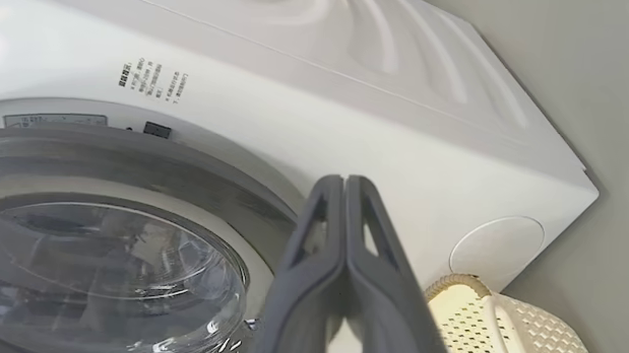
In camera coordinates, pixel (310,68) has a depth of 0.402 m.
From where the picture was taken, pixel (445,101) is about 0.471 m away.
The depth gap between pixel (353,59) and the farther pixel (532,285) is 0.122 m.
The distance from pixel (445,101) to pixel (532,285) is 0.247 m.
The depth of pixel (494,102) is 0.518 m.
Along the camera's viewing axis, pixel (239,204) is 0.387 m out.
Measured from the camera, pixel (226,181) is 0.373 m away.
